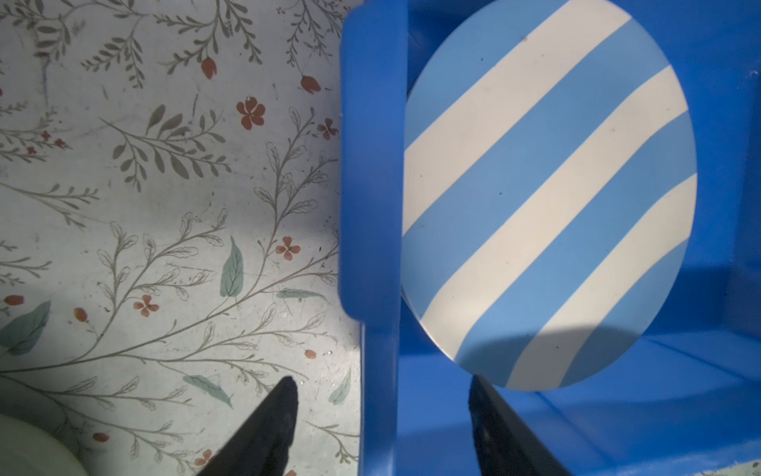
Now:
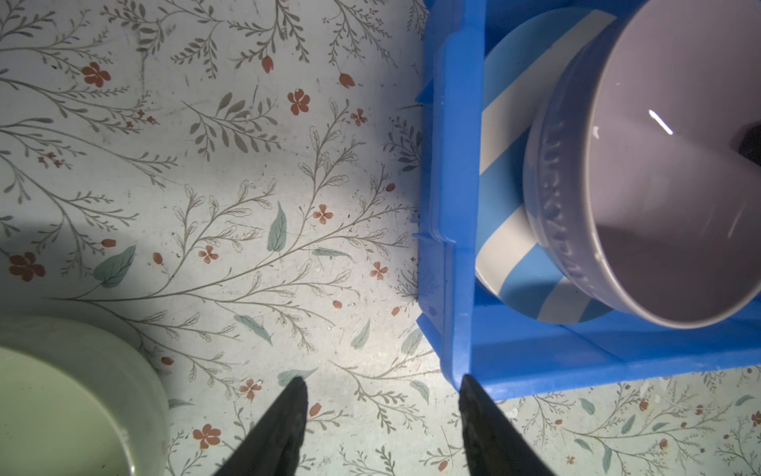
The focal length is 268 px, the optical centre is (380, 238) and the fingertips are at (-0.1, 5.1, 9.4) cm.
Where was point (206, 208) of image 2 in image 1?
[140, 250]
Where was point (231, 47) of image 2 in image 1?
[160, 47]
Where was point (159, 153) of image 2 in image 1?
[74, 185]
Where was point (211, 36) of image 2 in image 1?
[133, 34]
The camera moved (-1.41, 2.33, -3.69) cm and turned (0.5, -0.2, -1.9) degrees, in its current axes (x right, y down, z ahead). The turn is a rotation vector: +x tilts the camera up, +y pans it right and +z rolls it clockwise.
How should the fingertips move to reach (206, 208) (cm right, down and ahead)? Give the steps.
Same point in image 1: (140, 250)
Lens distortion: small
Without the rotation = (140, 250) rotated by (-0.5, 0.2, 1.9) degrees = (141, 244)
Shift in x = 141 - 206 = -65 px
Pixels from centre = 141 - 380 = -239 px
Depth = (focal length · move right - pixels from centre · move ahead) / shift = (268 · (-1.41) - (-239) · (-3.69)) / (-65) = (-377.88 - 881.91) / (-65) = -1259.79 / (-65) = 19.4 cm
Right of the camera ≈ -12.7 cm
Down from the camera ≈ -2.0 cm
From the fingertips = (right, down, depth) - fingertips = (-12.7, -2.0, 19.4) - (-0.1, 5.1, 9.4) = (-12.6, -7.1, 10.0) cm
Between the fingers? no
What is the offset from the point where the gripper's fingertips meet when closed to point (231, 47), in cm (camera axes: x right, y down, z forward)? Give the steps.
Same point in image 1: (160, 47)
Lens distortion: small
Without the rotation = (160, 47) rotated by (-0.5, 0.2, 1.9) degrees = (169, 44)
Shift in x = 169 - 231 = -62 px
Pixels from centre = 169 - 380 = -211 px
Depth = (focal length · move right - pixels from centre · move ahead) / shift = (268 · (-1.41) - (-211) · (-3.69)) / (-62) = (-377.88 - 778.59) / (-62) = -1156.47 / (-62) = 18.7 cm
Right of the camera ≈ -10.5 cm
Down from the camera ≈ -12.5 cm
From the fingertips = (right, down, depth) - fingertips = (-10.5, -12.5, 18.7) - (-0.1, 5.1, 9.4) = (-10.4, -17.6, 9.3) cm
Between the fingers? no
